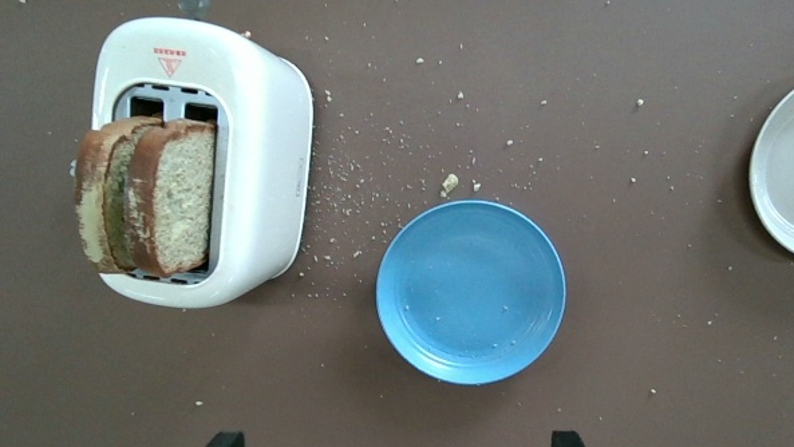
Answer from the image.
With a dark bar growing down from the image's top, would the white toaster at (177, 67) stay uncovered longer than the brown wholegrain bread slice at (109, 146)?
No.
When a scanner sweeps this picture from top to bottom, does it reach the brown wholegrain bread slice at (109, 146) later than the white toaster at (177, 67)?
Yes.
If the robot turned its wrist camera as little as possible so that the white toaster at (177, 67) ended up dead centre, would it turn left or right?
Left.
